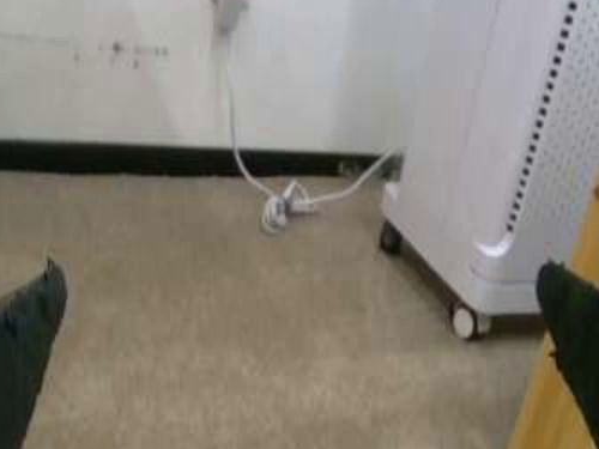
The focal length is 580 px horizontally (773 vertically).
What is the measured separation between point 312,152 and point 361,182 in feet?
0.445

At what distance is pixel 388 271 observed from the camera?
1.106 meters

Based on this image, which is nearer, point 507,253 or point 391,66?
point 507,253

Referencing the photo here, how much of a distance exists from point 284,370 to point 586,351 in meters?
0.705

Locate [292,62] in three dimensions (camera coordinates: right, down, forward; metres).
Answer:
(-0.017, -0.262, 1.296)

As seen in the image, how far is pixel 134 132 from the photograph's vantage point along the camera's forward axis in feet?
3.906

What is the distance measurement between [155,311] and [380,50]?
2.565ft

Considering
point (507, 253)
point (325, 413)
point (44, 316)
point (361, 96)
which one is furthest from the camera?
point (361, 96)

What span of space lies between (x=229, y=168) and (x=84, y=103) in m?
0.325

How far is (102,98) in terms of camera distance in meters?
1.146

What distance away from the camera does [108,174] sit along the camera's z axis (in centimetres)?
117.6

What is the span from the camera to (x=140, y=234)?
3.300 ft

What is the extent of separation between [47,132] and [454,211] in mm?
771

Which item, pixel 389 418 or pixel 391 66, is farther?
pixel 391 66

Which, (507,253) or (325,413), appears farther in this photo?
(507,253)

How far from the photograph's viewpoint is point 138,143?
1.200 meters

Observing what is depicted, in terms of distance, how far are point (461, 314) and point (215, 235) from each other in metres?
0.443

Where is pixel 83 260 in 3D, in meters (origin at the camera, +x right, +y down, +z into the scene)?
(-0.344, 0.043, 0.901)

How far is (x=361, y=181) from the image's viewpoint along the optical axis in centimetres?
142.5

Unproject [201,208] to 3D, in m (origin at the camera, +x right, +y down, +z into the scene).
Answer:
(-0.192, -0.022, 1.135)

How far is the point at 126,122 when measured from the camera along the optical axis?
1.177 meters

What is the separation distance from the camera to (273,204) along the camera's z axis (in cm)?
114.8

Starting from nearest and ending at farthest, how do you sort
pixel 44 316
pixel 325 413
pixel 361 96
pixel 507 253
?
pixel 44 316 < pixel 325 413 < pixel 507 253 < pixel 361 96
